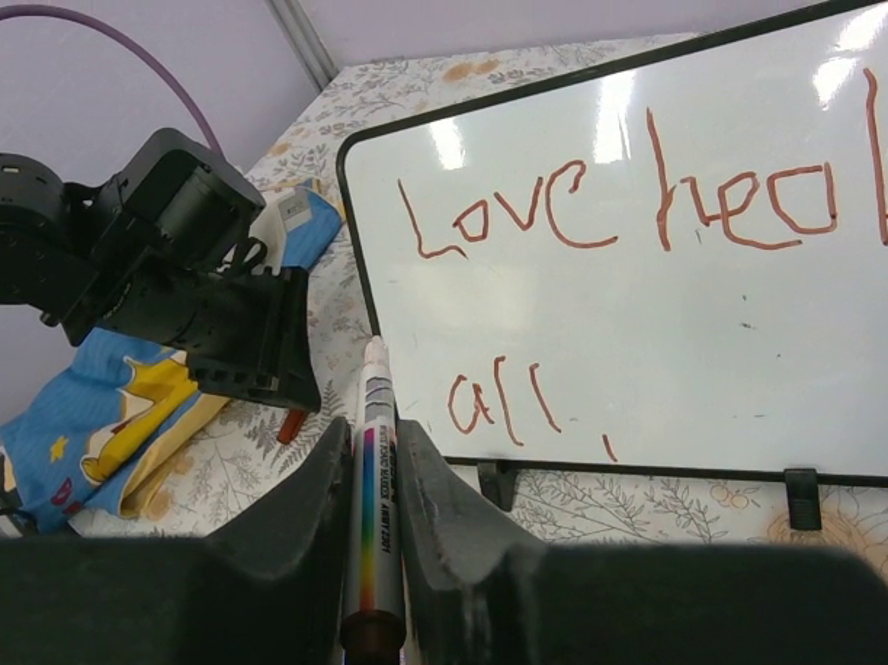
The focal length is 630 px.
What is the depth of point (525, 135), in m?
0.313
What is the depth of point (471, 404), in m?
0.382
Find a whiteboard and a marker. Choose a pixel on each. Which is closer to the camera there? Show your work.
Whiteboard: pixel (672, 235), depth ≈ 29.4 cm
Marker: pixel (372, 625), depth ≈ 8.9 cm
Depths: 8.9 < 29.4
Closer: marker
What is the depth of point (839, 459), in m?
0.288
